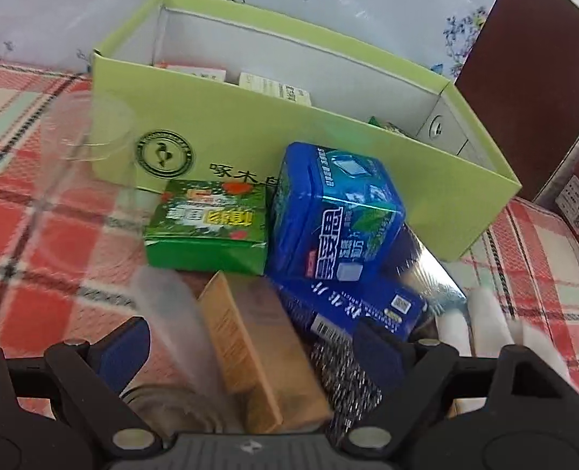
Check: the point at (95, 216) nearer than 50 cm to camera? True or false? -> True
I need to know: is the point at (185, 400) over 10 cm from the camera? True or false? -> True
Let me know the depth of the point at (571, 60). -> Around 32.7 cm.
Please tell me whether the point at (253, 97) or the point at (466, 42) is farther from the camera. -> The point at (466, 42) sits farther back.
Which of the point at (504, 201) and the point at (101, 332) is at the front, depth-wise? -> The point at (101, 332), I think.
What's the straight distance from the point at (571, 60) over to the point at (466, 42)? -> 14.3 cm
